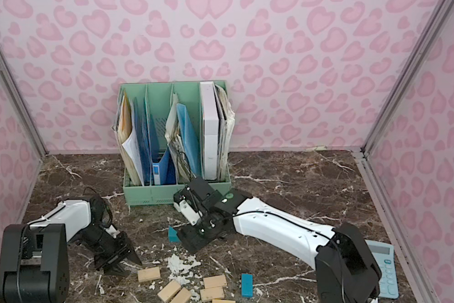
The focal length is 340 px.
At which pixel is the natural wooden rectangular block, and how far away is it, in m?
(148, 274), 0.928 m
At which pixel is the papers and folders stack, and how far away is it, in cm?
(204, 152), 105.4 cm
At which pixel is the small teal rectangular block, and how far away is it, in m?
(247, 279), 0.922 m
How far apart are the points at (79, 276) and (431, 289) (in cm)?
98.3
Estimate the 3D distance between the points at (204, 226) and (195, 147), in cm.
37.6
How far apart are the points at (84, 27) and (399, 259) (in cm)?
110.0
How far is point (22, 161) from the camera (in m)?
1.155
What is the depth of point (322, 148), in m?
1.257
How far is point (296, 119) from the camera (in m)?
1.179
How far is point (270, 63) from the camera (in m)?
1.019
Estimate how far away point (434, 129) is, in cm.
95.3
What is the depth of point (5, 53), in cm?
97.5
